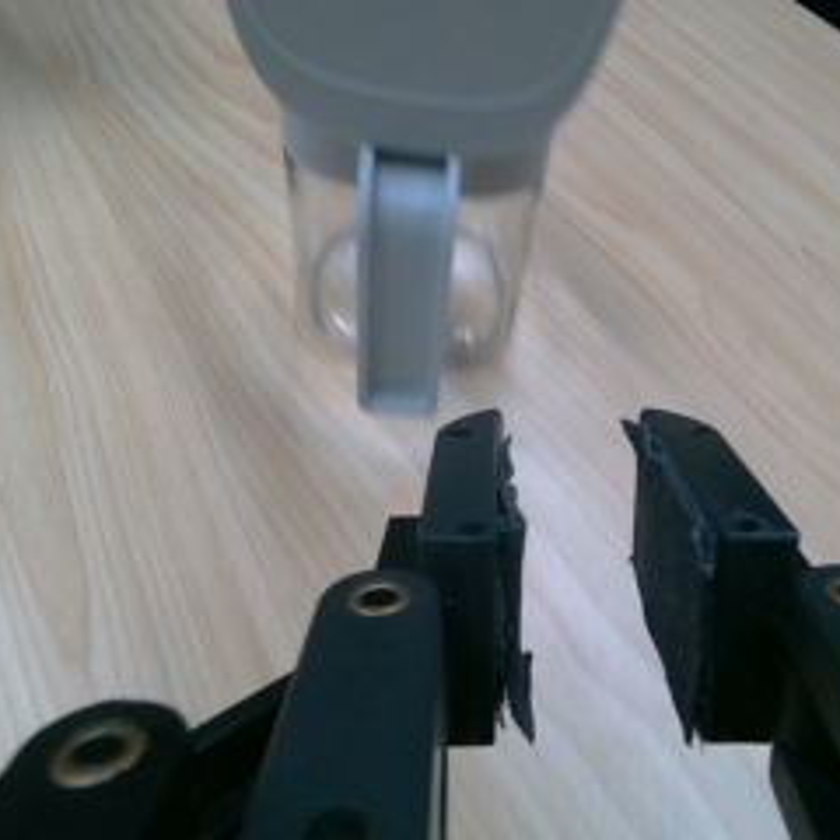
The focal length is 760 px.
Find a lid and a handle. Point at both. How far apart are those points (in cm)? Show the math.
Lid: at (421, 75), depth ≈ 15.1 cm
Handle: at (407, 183), depth ≈ 16.1 cm
Offset in the image plane ≈ 1.9 cm
Depth offset = 16.1 − 15.1 = 1.0 cm
Total distance = √(offset in the image plane² + depth offset²) = √(1.9² + 1.0²) = 2.1 cm
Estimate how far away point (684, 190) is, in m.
0.336
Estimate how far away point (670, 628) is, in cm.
8.7
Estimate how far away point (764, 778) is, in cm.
18.7
